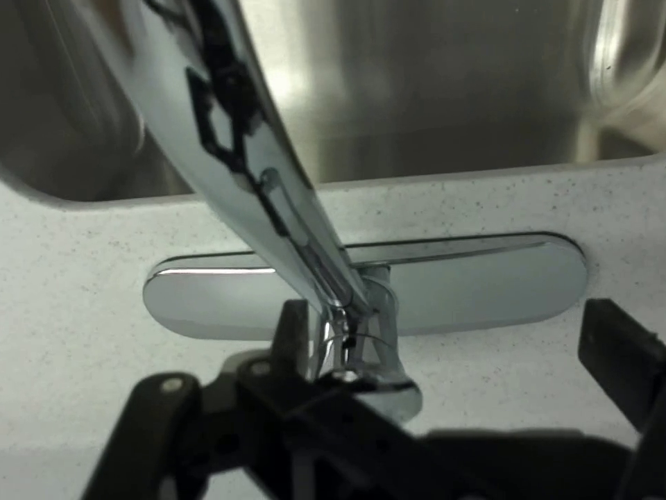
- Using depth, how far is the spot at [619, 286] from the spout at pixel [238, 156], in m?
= 0.266
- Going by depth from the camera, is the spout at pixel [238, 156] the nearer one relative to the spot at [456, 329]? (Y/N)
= Y
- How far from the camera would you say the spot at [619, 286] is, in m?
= 0.293
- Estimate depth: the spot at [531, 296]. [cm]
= 28.9
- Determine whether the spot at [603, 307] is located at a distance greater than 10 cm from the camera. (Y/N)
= Y
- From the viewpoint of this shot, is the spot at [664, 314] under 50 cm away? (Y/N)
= Y
